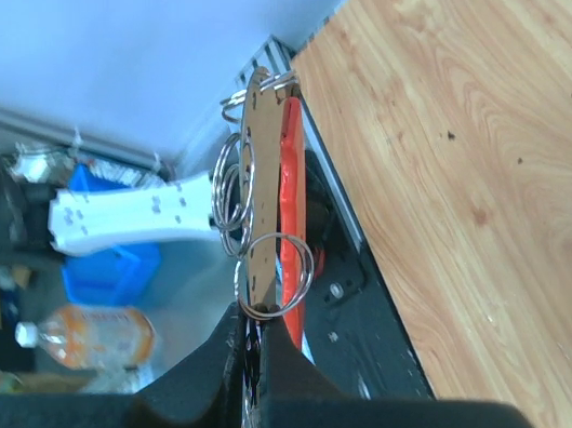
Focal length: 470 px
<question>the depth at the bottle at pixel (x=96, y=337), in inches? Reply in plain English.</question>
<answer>The bottle at pixel (x=96, y=337) appears at a camera distance of 28.1 in.</answer>
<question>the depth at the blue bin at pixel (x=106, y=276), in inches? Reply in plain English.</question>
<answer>The blue bin at pixel (x=106, y=276) appears at a camera distance of 34.8 in.</answer>
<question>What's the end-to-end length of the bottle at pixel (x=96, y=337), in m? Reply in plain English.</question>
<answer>In the real world, the longest dimension of the bottle at pixel (x=96, y=337) is about 0.209 m.</answer>
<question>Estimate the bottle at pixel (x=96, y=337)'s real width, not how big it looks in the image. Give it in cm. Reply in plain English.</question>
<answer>A grasp on the bottle at pixel (x=96, y=337) requires a jaw opening of about 9.5 cm.</answer>
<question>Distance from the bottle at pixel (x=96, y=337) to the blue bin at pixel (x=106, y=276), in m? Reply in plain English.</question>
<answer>A straight line from the blue bin at pixel (x=106, y=276) to the bottle at pixel (x=96, y=337) would be 0.197 m long.</answer>
